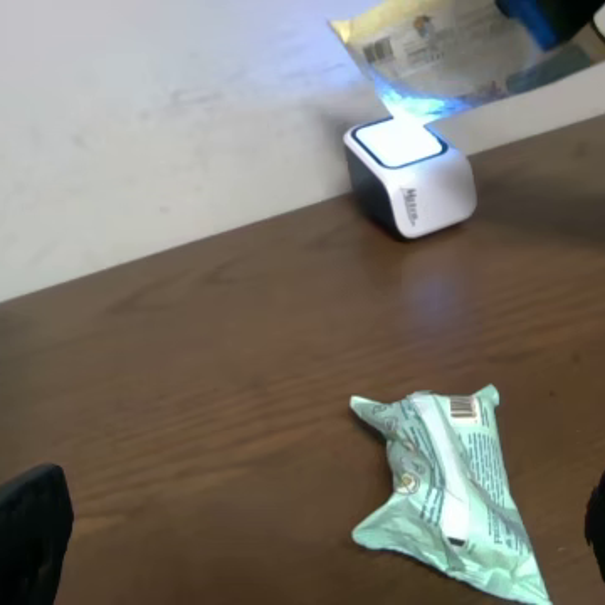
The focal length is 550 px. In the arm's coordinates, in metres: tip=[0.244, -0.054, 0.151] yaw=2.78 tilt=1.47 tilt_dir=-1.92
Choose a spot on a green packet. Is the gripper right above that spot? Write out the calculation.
Green packet: at (446, 521)
Going straight down, the gripper lands: below the picture
Gap right in the picture ≈ 0.031 m
Gap up in the picture ≈ 0.084 m
Picture right, in the arm's axes = (cos(yaw), sin(yaw)) = (cos(2.78), sin(2.78)) = (-0.935, 0.354)
Picture up, in the arm's axes = (-sin(yaw), cos(yaw)) = (-0.354, -0.935)
Move = gap right * picture right + gap up * picture up = 0.031 * (-0.935, 0.354) + 0.084 * (-0.354, -0.935) = (-0.059, -0.068) m
Goal = tip + move = (0.244, -0.054) + (-0.059, -0.068) = (0.185, -0.122) m
Distance to move = sqrt((-0.059)^2 + (-0.068)^2) = 0.090 m
Lined up (within 0.02 m)? 0.090 >= 0.02, so no
